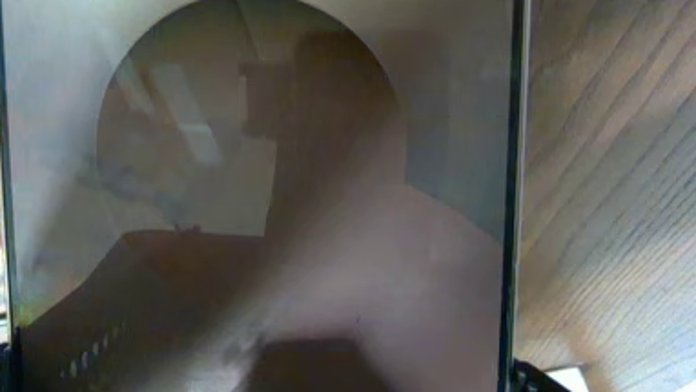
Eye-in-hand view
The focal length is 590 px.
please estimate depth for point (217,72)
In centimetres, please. About 8.2 centimetres.
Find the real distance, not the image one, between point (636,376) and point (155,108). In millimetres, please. They're about 685 millimetres apart.
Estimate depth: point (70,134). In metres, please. About 0.084 metres from the camera.
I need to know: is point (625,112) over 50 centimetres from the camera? No
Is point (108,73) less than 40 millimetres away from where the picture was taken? No
